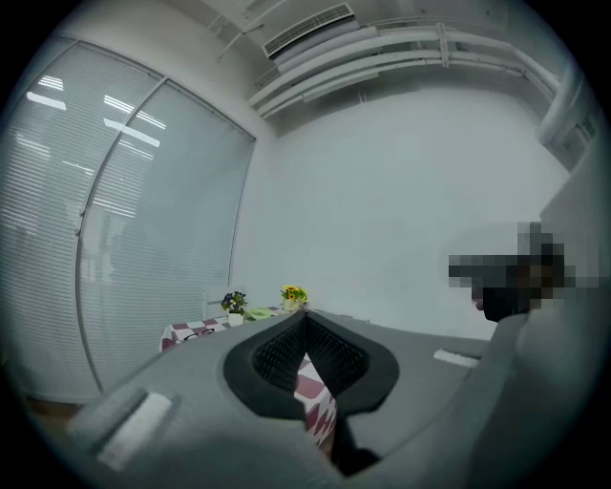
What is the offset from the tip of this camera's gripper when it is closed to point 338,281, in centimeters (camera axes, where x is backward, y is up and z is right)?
(-78.3, -18.8, 20.0)

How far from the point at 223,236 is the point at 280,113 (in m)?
1.907

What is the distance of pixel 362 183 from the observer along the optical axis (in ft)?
3.033

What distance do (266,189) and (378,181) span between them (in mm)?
1090

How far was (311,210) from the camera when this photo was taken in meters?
1.105

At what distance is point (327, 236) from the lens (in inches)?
39.03

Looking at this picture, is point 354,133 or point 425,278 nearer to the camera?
point 425,278

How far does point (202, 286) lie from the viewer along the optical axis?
36.04 inches

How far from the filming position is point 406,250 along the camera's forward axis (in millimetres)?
717

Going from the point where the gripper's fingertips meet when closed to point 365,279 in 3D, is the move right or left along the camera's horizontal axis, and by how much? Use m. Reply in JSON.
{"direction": "right", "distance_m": 0.345}

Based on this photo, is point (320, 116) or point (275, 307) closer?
point (275, 307)

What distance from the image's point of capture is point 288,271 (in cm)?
110.8

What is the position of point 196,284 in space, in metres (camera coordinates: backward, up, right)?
(-0.874, -0.293, -0.792)

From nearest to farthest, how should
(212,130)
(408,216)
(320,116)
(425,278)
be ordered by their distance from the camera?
(425,278) → (408,216) → (212,130) → (320,116)

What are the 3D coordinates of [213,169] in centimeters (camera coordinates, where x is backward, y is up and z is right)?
(-98.0, 60.5, -75.4)

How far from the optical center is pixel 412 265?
68.5cm

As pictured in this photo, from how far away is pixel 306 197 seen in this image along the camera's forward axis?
3.795 ft

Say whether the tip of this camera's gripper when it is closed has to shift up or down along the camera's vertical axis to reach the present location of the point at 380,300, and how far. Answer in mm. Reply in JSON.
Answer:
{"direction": "down", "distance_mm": 272}

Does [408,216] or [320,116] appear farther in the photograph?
[320,116]

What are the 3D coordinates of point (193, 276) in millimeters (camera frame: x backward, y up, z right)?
(-860, -234, -801)

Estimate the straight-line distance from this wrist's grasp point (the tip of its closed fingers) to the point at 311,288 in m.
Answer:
0.907

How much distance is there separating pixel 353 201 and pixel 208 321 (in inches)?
42.70

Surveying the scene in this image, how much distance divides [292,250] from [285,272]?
0.183 m

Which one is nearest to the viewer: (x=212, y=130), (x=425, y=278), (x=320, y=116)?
(x=425, y=278)

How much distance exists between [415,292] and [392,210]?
49.5 cm

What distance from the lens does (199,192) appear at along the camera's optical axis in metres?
0.897

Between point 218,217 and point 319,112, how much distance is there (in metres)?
1.593
